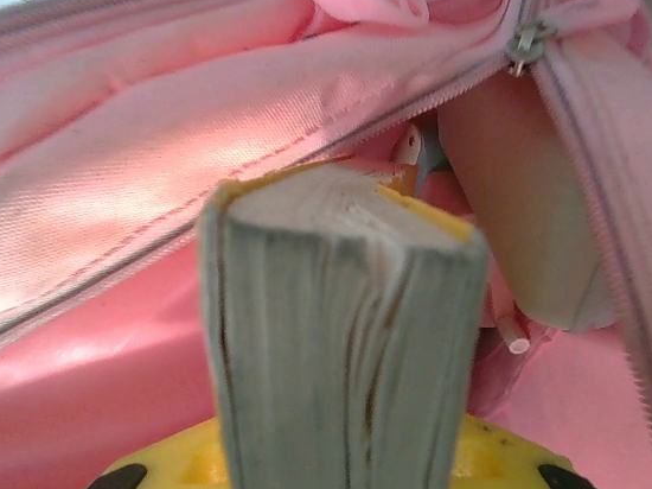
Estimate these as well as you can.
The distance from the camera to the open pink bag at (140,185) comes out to ten centimetres.
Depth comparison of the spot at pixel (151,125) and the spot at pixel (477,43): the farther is the spot at pixel (477,43).
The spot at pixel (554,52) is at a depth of eleven centimetres.
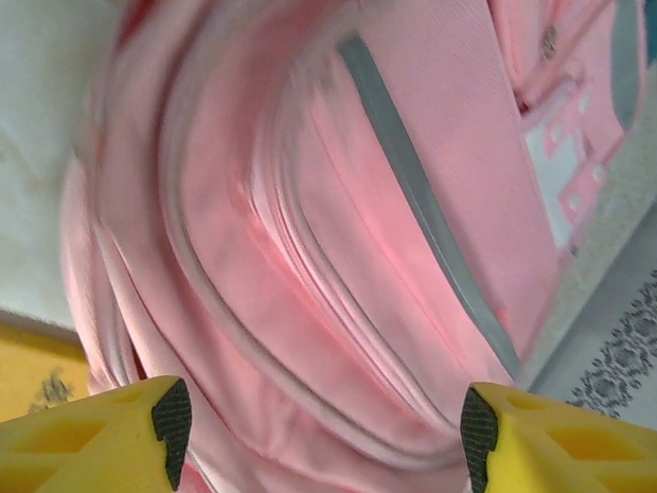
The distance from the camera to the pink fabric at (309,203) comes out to sixteen centimetres.
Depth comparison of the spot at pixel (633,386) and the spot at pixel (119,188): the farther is the spot at pixel (633,386).
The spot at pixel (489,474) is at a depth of eight centimetres.
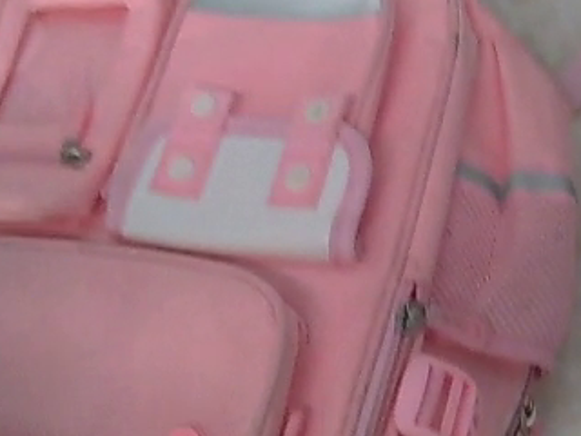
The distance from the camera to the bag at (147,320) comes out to thirty centimetres.
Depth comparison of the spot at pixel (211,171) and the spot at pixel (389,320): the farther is the spot at pixel (211,171).
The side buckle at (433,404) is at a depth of twenty-eight centimetres.
